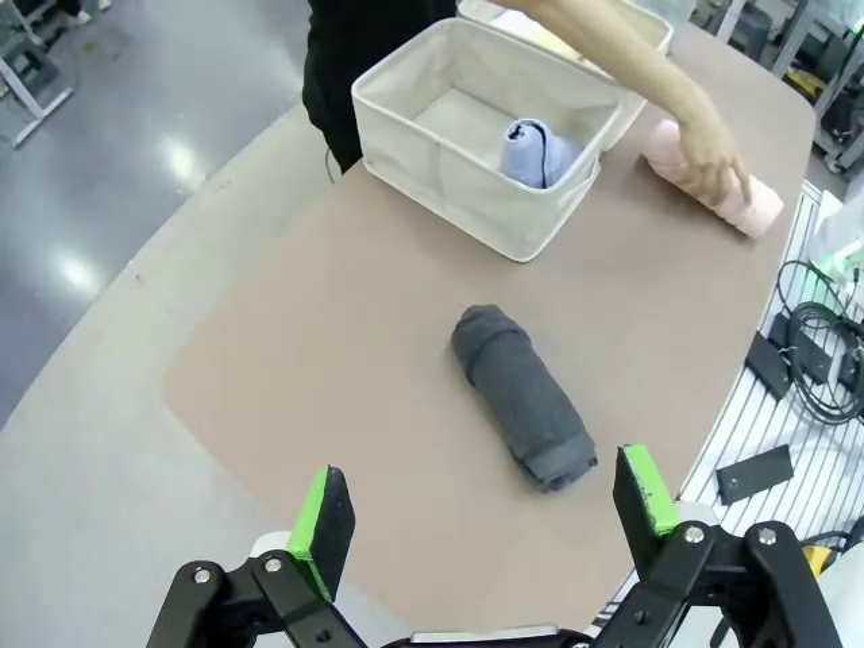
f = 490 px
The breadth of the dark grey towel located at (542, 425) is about 7.0 centimeters.
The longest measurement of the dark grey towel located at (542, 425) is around 21.2 centimeters.
